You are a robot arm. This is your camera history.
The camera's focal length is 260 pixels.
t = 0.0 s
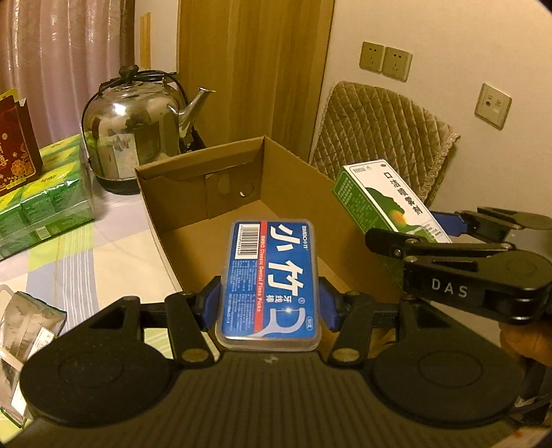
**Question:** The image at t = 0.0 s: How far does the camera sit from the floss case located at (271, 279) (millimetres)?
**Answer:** 130 millimeters

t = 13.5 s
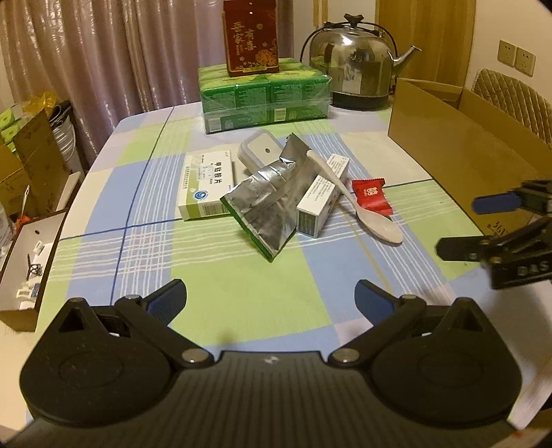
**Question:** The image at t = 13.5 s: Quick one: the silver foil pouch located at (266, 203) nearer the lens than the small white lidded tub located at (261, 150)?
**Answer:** yep

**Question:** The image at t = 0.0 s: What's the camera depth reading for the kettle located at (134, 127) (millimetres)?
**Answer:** 404 millimeters

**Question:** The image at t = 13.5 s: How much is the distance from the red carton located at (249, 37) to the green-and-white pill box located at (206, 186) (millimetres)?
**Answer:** 316 millimeters

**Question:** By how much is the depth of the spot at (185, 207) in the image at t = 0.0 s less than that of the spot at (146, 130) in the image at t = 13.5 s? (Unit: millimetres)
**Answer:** 131 millimeters

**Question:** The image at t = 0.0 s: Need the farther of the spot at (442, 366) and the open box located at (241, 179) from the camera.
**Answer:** the open box located at (241, 179)

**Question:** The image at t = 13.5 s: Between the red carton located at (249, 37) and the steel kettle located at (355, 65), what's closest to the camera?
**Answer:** the red carton

